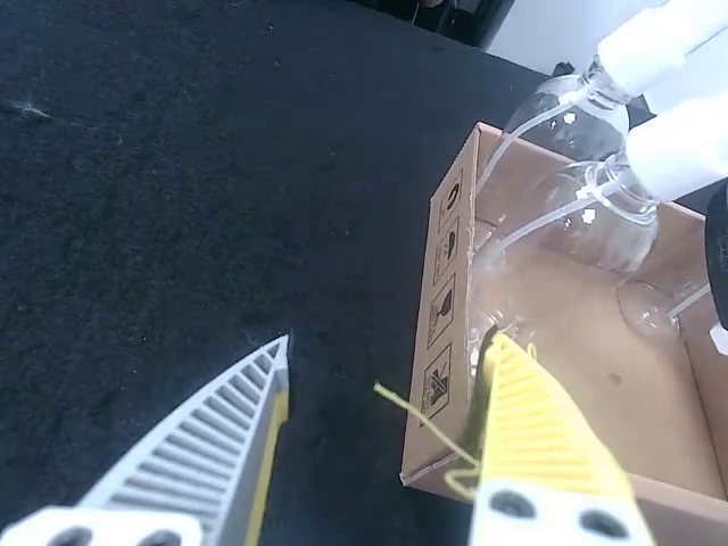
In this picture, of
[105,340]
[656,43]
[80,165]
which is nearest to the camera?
[656,43]

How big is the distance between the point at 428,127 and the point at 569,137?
0.480 ft

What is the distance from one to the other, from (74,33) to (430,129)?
207 mm

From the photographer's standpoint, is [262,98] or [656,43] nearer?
[656,43]

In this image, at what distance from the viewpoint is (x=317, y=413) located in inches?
7.61

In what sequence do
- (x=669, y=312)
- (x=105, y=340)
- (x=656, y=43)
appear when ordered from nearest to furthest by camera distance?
(x=656, y=43)
(x=105, y=340)
(x=669, y=312)

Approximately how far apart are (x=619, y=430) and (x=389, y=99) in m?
0.225

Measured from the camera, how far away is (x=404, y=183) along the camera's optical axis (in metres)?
0.285

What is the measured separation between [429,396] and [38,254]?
156mm

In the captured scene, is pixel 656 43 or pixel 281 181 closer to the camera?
pixel 656 43

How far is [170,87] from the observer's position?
27.6 cm

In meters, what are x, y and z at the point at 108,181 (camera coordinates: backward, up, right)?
(-0.229, 0.037, -0.107)

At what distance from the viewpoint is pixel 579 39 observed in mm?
1674

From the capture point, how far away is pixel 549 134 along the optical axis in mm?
187

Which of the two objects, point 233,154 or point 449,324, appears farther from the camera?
point 233,154

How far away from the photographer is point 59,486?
158 millimetres

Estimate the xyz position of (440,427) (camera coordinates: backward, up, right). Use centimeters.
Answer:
(-14.8, -4.6, 2.6)

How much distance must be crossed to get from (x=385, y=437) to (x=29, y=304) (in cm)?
13.9

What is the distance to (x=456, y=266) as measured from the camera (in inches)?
7.13

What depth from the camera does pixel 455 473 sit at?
0.485ft

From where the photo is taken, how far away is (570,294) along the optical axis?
26.7 centimetres

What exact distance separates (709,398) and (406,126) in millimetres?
209

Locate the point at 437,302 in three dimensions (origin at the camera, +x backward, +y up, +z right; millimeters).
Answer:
(-195, -14, 33)
